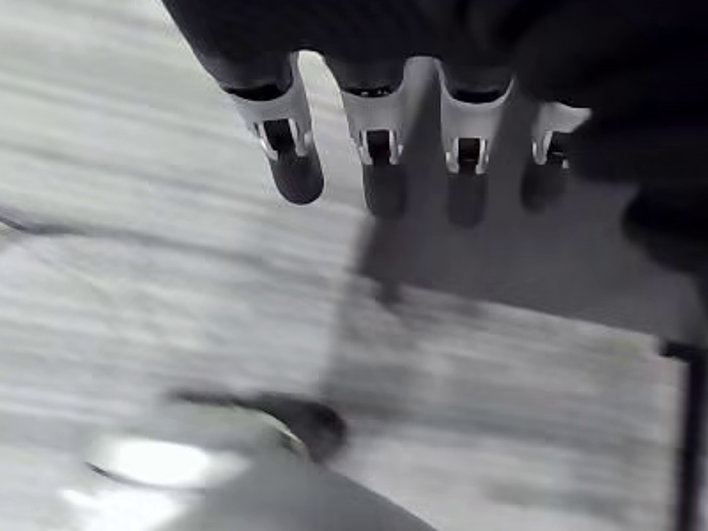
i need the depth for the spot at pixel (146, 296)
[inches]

~24.1 inches

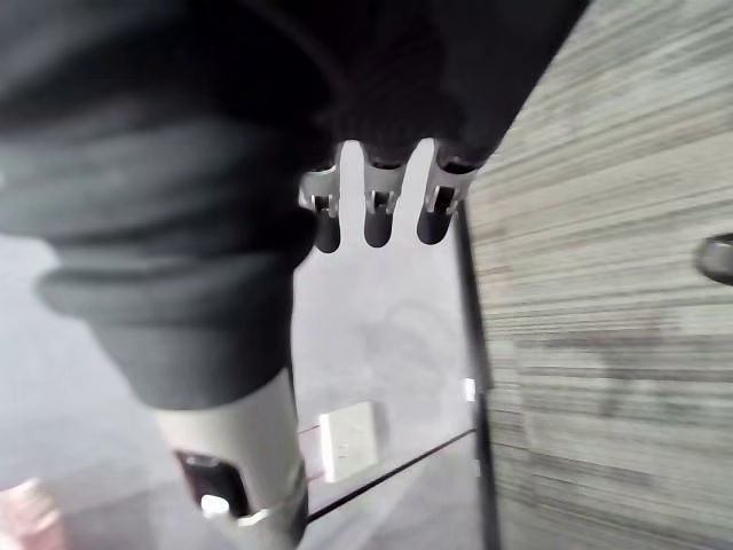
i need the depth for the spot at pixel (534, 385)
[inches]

~24.7 inches

